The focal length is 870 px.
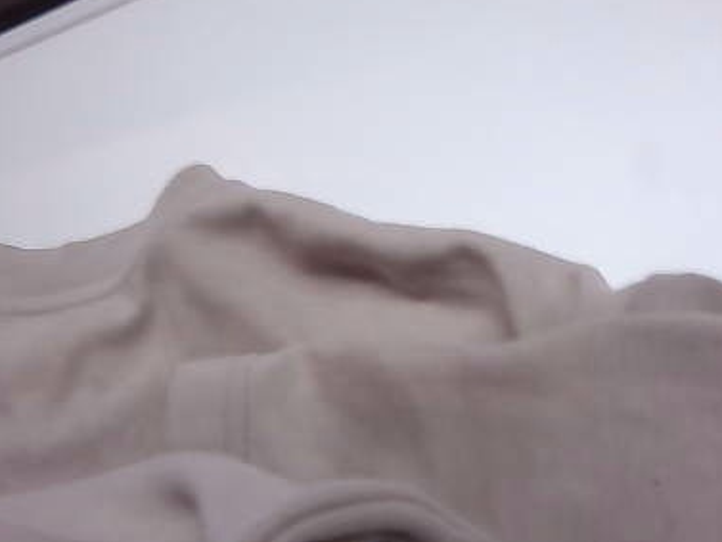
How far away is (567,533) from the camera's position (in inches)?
7.07

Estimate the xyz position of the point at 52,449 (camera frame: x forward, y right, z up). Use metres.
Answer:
(0.304, -0.106, -0.061)

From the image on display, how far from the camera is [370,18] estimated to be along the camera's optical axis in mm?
287

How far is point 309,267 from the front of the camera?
0.261 metres

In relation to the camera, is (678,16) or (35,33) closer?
(678,16)

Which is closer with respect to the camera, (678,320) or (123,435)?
(678,320)

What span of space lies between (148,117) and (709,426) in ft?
0.804

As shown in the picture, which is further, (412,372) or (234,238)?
(234,238)

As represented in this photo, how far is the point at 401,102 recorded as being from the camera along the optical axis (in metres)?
0.267

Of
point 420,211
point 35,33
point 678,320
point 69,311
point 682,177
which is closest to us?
point 678,320

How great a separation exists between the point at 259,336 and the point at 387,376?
62mm

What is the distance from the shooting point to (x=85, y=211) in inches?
13.49

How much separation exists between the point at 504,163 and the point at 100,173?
0.180 meters

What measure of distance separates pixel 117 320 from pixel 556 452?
176mm

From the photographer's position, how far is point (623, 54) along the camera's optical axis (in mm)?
228

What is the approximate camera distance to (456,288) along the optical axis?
22.8 cm

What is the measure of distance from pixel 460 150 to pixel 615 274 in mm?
63

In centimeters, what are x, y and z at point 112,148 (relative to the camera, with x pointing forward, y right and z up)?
(34.8, -10.0, 4.9)

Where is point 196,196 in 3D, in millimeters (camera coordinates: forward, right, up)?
(296, -56, 26)

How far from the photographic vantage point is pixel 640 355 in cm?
17.8

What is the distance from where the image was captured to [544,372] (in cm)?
19.1

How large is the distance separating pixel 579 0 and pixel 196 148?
14.6cm

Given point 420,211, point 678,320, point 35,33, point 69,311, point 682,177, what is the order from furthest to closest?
point 35,33
point 69,311
point 420,211
point 682,177
point 678,320
